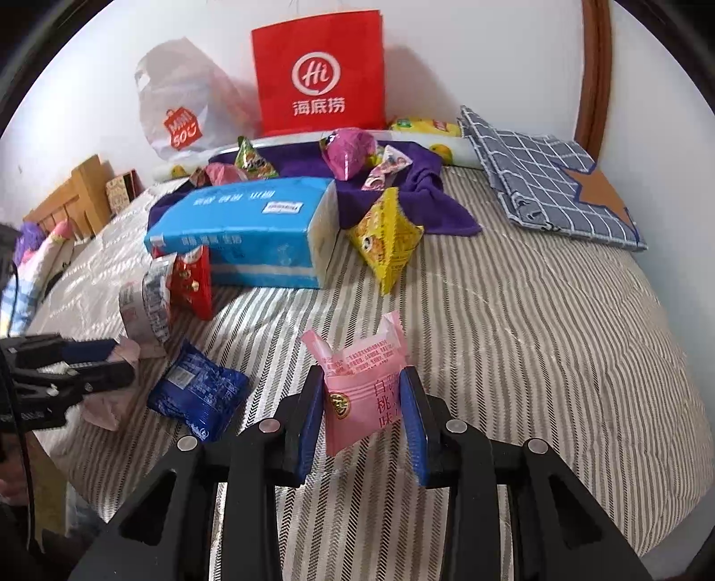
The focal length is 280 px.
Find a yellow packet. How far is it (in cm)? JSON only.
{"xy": [387, 237], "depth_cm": 17.8}
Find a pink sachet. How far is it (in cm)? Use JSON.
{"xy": [364, 393], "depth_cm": 10.3}
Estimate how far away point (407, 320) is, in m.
0.179
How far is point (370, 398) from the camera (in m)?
0.103
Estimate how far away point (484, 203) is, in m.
0.300
